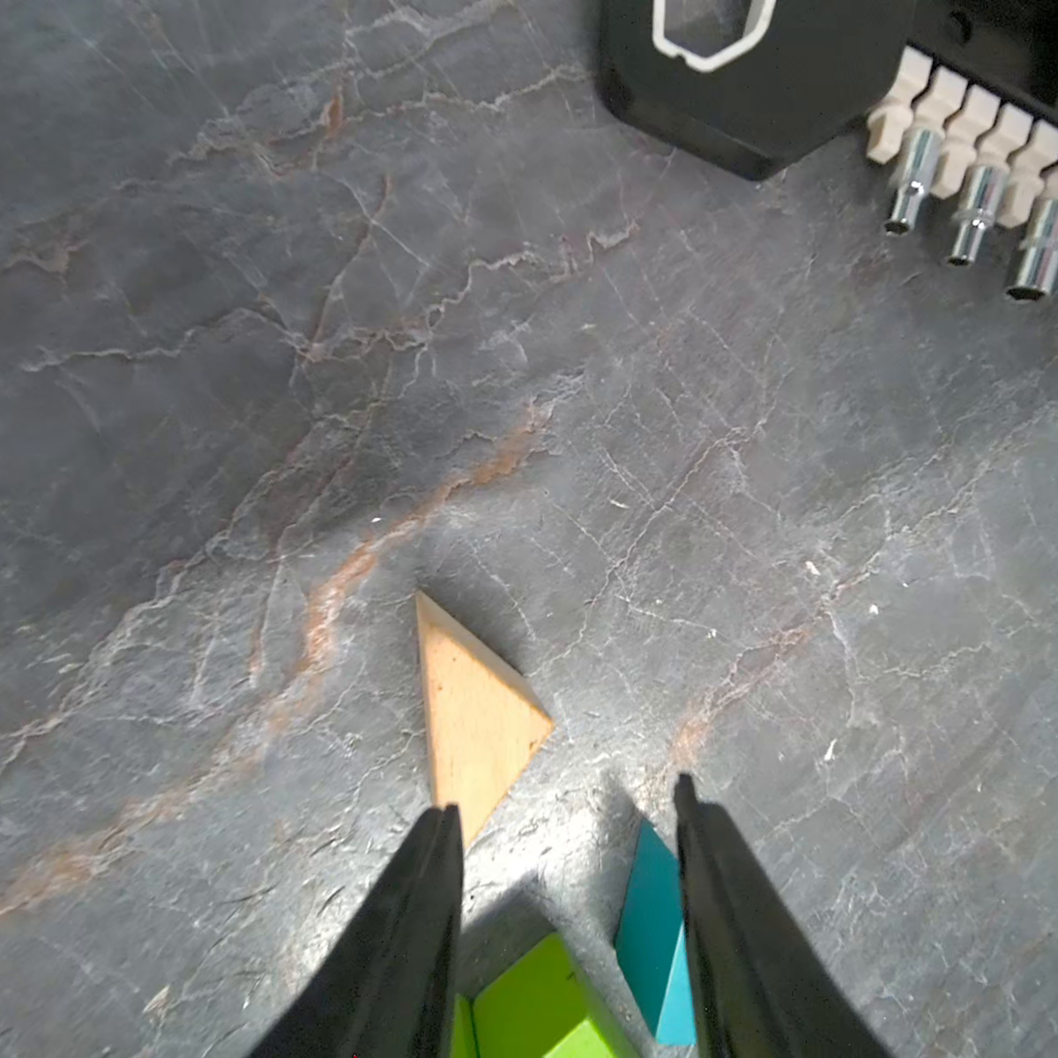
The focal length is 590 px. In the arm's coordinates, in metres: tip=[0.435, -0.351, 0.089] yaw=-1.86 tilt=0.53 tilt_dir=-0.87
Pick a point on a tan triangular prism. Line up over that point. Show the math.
Tan triangular prism: pixel (487, 721)
Spot straight below the gripper: (502, 737)
Offset right in the picture ≈ -0.003 m
Offset up in the picture ≈ 0.004 m
Picture right, in the arm's axes = (cos(yaw), sin(yaw)) = (cos(-1.86), sin(-1.86)) = (-0.285, -0.958)
Picture up, in the arm's axes = (-sin(yaw), cos(yaw)) = (0.958, -0.285)
Move = offset right * picture right + offset up * picture up = -0.003 * (-0.285, -0.958) + 0.004 * (0.958, -0.285) = (0.005, 0.002) m
Target = tip + move = (0.435, -0.351) + (0.005, 0.002) = (0.440, -0.349) m
Distance to move = sqrt(0.005^2 + 0.002^2) = 0.005 m
Lined up to begin with (within 0.02 m)? 0.005 < 0.02, so yes
